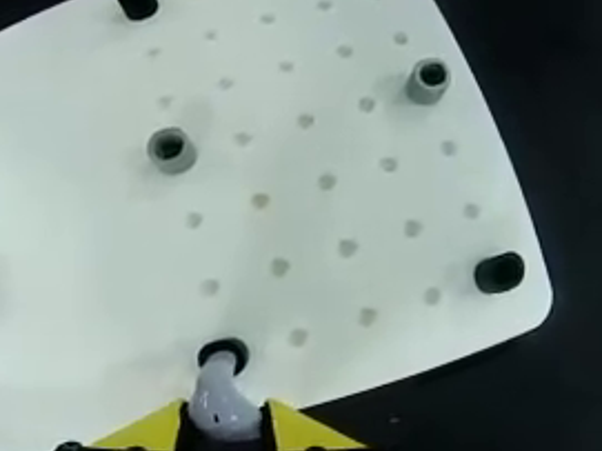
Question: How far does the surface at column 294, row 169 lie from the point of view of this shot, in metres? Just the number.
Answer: 0.135

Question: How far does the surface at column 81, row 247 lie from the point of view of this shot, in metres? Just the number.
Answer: 0.130

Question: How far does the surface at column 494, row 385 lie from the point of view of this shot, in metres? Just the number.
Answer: 0.129

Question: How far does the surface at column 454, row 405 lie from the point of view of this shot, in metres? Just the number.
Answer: 0.128

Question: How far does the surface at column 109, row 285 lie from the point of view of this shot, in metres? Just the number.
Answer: 0.128

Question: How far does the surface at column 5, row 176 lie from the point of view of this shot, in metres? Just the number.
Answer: 0.134

